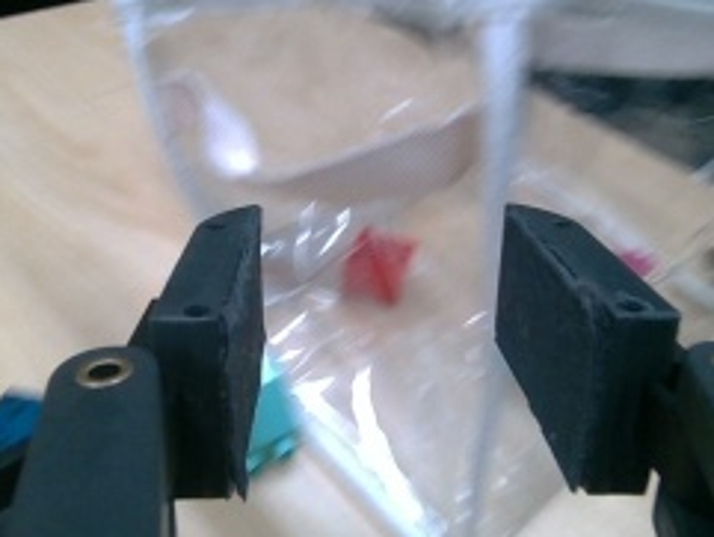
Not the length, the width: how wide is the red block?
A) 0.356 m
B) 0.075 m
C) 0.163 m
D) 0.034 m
D) 0.034 m
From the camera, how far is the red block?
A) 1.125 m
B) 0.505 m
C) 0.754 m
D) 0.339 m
D) 0.339 m
